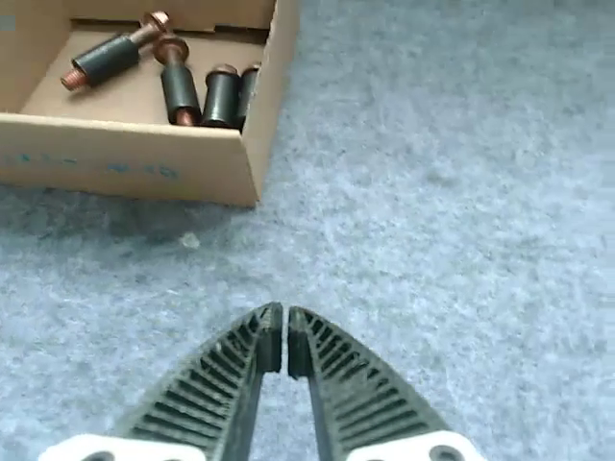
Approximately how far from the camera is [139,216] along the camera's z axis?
212 mm

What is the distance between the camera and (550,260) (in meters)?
0.198

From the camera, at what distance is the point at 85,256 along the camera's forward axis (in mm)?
201

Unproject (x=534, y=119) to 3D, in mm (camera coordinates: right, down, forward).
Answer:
(121, -62, 244)

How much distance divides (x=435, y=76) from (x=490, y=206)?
3.79 inches

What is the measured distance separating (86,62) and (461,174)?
0.711ft

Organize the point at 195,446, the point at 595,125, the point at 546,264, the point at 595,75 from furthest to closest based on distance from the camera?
the point at 595,75, the point at 595,125, the point at 546,264, the point at 195,446

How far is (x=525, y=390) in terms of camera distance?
169 mm

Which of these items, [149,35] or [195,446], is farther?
[149,35]

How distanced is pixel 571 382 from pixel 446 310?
0.054 metres

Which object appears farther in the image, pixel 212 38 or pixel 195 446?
pixel 212 38

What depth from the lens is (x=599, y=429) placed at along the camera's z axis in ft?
0.531

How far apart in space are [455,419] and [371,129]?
0.150 meters

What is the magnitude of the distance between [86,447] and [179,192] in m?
0.153

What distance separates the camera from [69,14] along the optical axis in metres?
0.281

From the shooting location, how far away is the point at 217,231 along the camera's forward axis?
8.17 inches

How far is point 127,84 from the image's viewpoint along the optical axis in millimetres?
259

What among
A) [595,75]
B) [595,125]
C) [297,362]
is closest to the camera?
[297,362]

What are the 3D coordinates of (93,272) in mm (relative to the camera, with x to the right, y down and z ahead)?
(-102, 19, 197)

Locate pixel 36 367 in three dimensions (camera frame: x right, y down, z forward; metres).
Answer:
(-0.114, 0.055, 0.176)

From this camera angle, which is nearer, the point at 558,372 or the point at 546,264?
the point at 558,372

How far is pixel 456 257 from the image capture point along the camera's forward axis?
0.199 metres

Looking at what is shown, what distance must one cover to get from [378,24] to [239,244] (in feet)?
0.606
